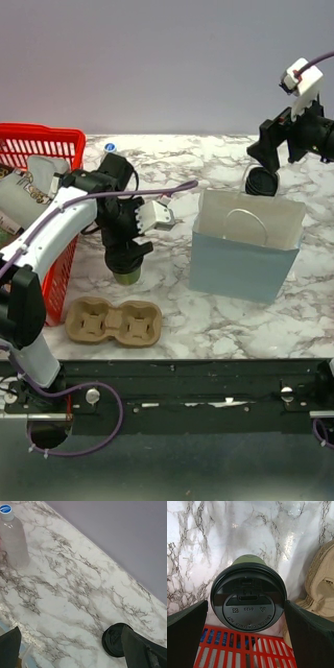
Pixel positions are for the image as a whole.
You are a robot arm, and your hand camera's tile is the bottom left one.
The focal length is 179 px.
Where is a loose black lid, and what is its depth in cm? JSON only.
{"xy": [114, 640], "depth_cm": 50.0}
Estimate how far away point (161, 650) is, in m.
0.095
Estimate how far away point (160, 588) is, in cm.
59.0
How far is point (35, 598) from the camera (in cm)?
56.1
